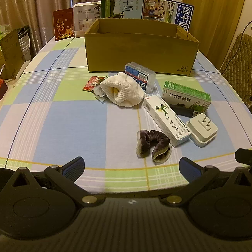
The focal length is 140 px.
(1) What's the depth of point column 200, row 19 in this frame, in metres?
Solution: Somewhere near 0.657 metres.
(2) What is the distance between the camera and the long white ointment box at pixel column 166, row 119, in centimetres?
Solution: It's 28.6 centimetres away.
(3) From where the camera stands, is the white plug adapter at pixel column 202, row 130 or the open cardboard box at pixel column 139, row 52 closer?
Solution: the white plug adapter
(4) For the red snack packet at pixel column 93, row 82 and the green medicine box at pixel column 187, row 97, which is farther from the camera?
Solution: It's the red snack packet.
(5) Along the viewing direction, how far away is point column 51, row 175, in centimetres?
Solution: Estimated at 8.1 centimetres.
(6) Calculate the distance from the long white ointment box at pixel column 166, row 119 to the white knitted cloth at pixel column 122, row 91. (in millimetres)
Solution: It comes to 109 millimetres.
